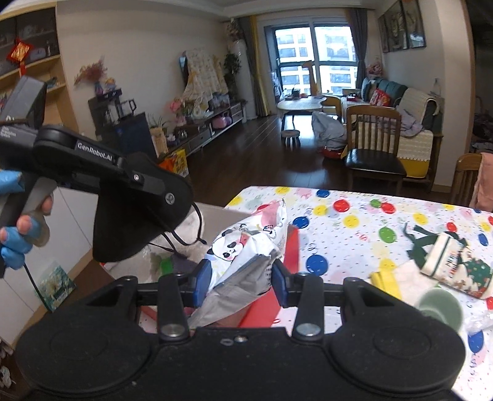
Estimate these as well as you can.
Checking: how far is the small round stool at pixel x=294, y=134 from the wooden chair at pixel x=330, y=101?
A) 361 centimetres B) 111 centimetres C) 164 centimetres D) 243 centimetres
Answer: C
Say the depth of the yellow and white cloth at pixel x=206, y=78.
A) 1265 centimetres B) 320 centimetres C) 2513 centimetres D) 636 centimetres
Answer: B
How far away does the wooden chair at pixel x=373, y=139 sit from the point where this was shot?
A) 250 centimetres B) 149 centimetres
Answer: B
